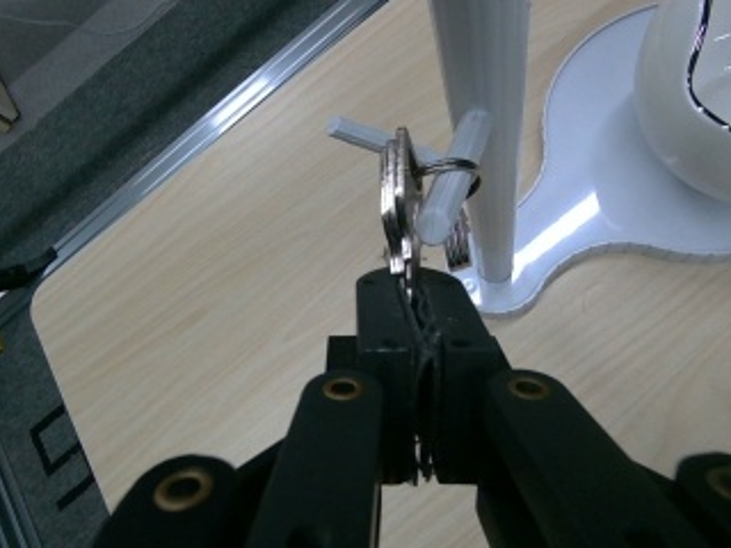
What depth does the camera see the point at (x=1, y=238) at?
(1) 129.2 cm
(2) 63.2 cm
1
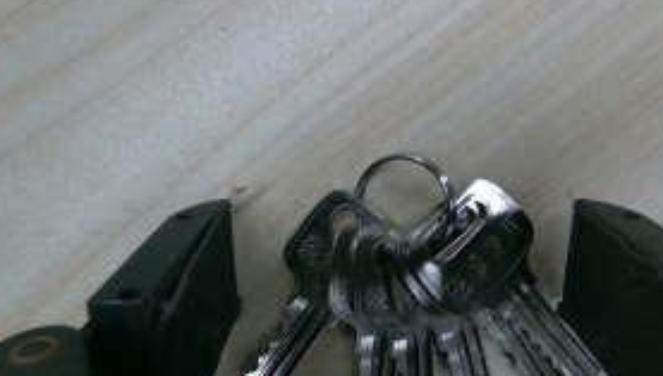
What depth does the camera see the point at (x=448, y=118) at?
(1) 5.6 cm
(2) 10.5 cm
2
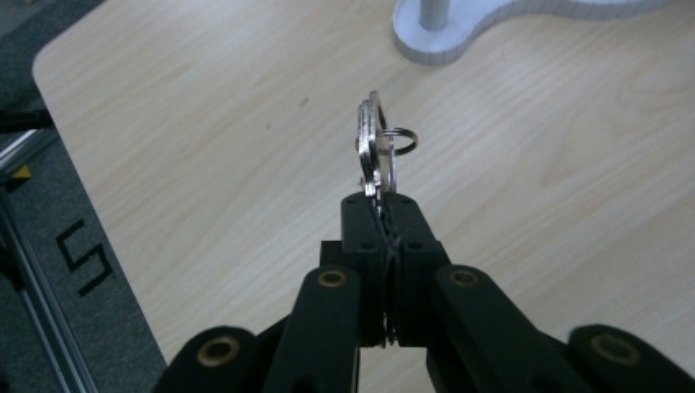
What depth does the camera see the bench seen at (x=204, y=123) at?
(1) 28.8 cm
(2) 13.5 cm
1
